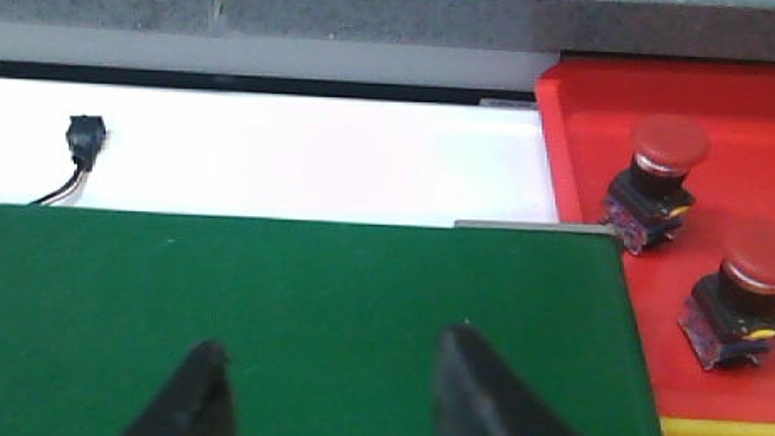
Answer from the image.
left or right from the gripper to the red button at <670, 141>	right
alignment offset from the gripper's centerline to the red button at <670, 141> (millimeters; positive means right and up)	172, -64
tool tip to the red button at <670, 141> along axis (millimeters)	307
